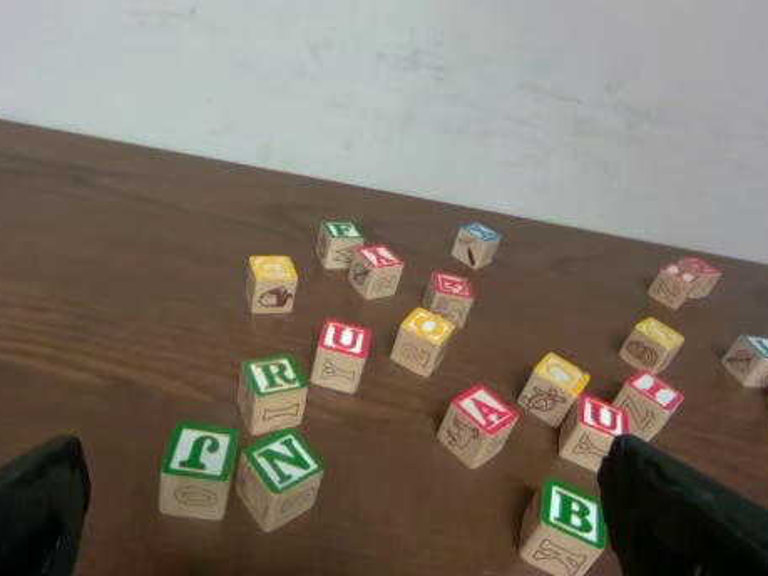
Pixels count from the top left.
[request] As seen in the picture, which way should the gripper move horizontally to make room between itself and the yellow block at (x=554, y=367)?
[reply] left
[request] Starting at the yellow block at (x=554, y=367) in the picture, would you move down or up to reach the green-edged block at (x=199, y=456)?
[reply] down
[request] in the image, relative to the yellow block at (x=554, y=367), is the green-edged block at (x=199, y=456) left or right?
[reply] left
